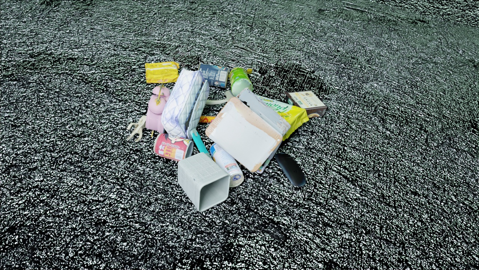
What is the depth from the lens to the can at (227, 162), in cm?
93.9
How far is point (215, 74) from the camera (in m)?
1.245
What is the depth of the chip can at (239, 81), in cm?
121.5
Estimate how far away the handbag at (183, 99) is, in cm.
99.2
